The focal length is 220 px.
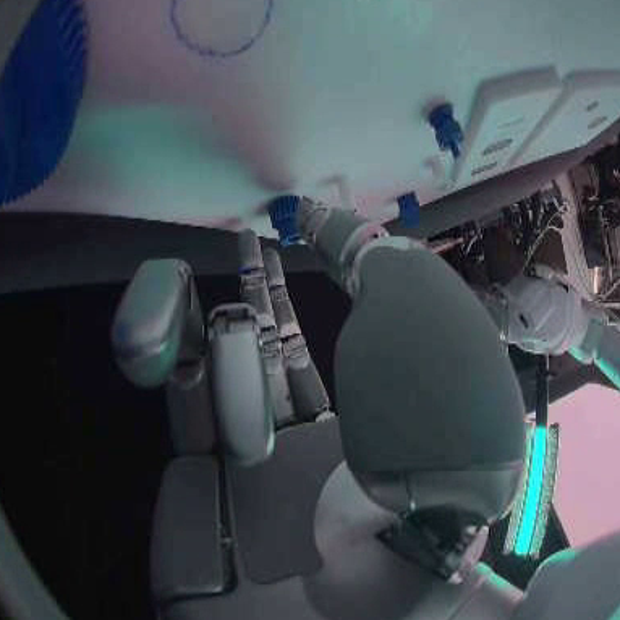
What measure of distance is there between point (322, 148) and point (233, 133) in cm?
4.4

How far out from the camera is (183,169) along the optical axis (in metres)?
0.07

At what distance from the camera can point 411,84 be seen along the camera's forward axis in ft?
0.20

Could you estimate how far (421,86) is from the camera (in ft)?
0.21

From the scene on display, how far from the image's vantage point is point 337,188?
137 millimetres

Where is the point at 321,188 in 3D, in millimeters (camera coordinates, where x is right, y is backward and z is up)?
(6, -132, 63)

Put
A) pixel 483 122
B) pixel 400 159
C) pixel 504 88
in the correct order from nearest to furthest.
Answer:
pixel 504 88
pixel 483 122
pixel 400 159

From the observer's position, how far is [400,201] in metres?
0.18

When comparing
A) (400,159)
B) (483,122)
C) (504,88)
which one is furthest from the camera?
(400,159)

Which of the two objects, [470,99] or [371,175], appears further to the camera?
[371,175]

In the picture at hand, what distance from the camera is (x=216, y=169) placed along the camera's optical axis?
3.27 inches

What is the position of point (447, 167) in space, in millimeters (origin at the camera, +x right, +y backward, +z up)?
(112, -140, 94)

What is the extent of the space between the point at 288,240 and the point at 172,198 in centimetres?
7.0

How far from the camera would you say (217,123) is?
0.06 m

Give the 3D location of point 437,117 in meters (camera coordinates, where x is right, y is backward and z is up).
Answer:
(0.061, -0.078, 0.076)

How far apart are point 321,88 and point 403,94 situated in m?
0.04

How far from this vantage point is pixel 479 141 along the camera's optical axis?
0.09 m

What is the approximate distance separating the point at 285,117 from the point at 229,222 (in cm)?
7.7

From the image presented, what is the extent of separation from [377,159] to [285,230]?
0.219ft

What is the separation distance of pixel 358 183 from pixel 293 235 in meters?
0.06

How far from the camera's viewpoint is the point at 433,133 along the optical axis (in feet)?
0.31

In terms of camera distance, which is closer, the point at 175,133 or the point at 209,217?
the point at 175,133
